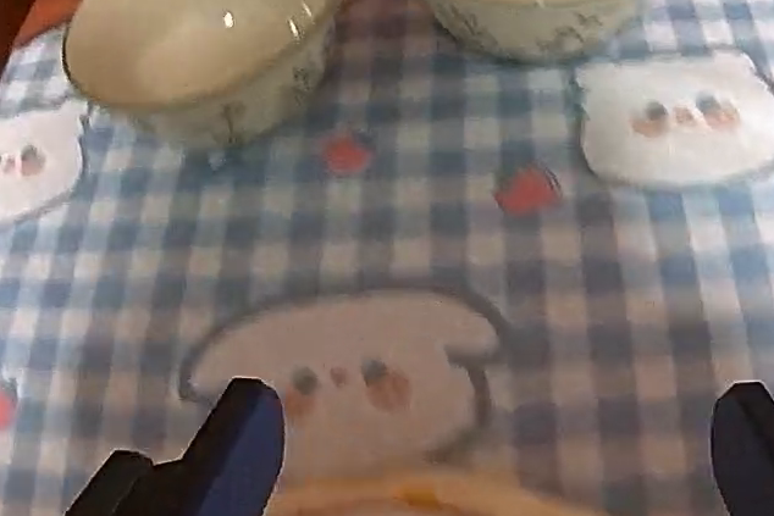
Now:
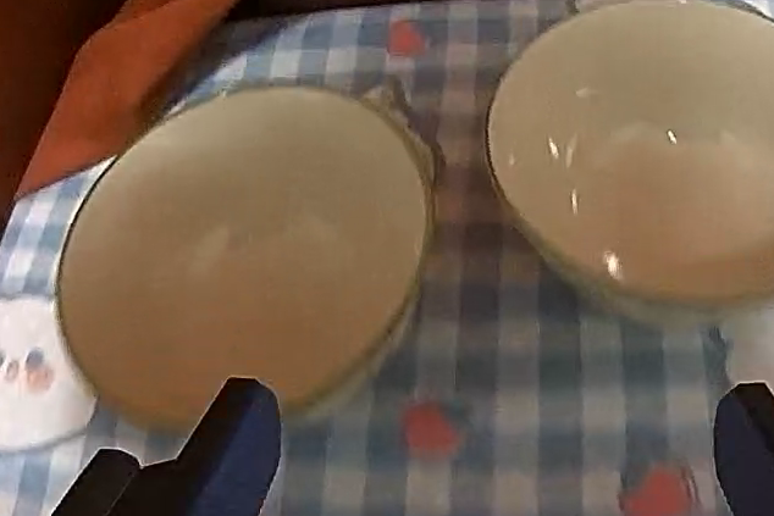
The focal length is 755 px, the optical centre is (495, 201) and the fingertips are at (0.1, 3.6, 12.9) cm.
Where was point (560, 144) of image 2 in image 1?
out of view
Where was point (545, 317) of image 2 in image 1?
[437, 74]
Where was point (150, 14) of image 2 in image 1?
out of view
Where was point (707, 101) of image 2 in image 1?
out of view
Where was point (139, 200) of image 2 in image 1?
out of view
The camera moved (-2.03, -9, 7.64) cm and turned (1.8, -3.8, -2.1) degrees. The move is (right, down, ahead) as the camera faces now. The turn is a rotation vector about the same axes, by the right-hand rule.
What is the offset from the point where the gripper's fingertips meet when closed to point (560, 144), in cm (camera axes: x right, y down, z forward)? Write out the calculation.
Match in image 1: out of view, so can't triangulate
Depth ≈ 25.7 cm
Right of the camera = (x − centre x) × depth ÷ focal length = (560 − 495) × 25.7 ÷ 755 = 2.2 cm
Down from the camera = (y − centre y) × depth ÷ focal length = (144 − 201) × 25.7 ÷ 755 = -1.9 cm
From the fingertips = (right, down, depth) − fingertips = (2.2, -1.9, 25.7) − (0.1, 3.6, 12.9) = (2.1, -5.5, 12.8) cm
Between the fingers? no
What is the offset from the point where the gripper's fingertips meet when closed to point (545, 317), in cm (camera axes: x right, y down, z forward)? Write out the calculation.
Match in image 1: (437, 74)
Lens distortion: small
With the camera's turn undone = (437, 74) rotated by (-1.8, 3.8, 2.1) degrees = (492, 97)
Shift in y = 97 − 317 = -220 px
Pixels from centre = 97 − 201 = -104 px
Depth = (focal length × move down − pixels from centre × move ahead) ÷ shift = (755 × (-9) − (-104) × 7.64) ÷ (-220) = (-6795 − (-794.56)) ÷ (-220) = -6000.44 ÷ (-220) = 27.3 cm
Right of the camera = (x − centre x) × depth ÷ focal length = (545 − 495) × 27.3 ÷ 755 = 1.8 cm
Down from the camera = (y − centre y) × depth ÷ focal length = (317 − 201) × 27.3 ÷ 755 = 4.2 cm
From the fingertips = (right, down, depth) − fingertips = (1.8, 4.2, 27.3) − (0.1, 3.6, 12.9) = (1.7, 0.6, 14.4) cm
Between the fingers? no
